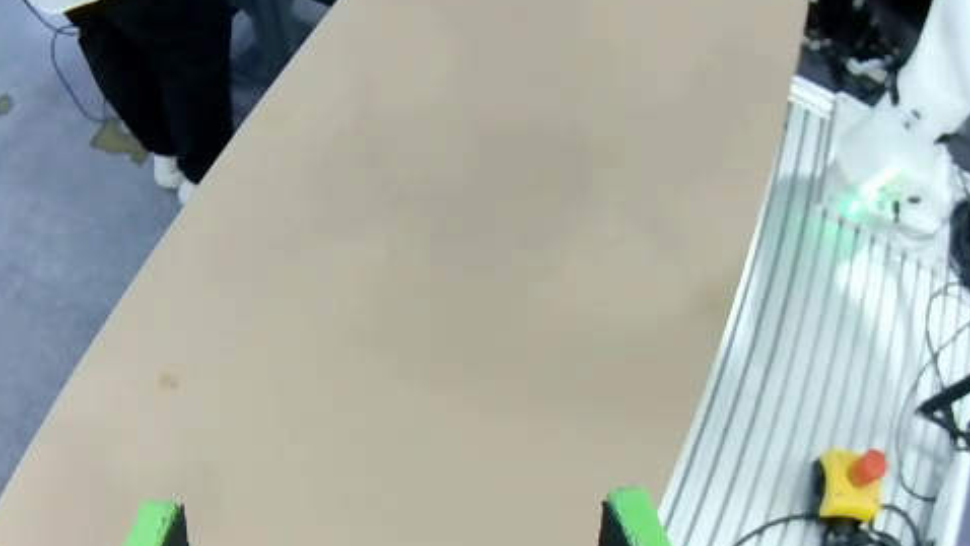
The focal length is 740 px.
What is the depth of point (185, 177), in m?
1.733
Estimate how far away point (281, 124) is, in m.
0.849
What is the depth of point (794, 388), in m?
0.851
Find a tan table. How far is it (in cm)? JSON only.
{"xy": [439, 321], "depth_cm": 75.0}
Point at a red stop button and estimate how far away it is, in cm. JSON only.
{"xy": [859, 473], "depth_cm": 72.6}
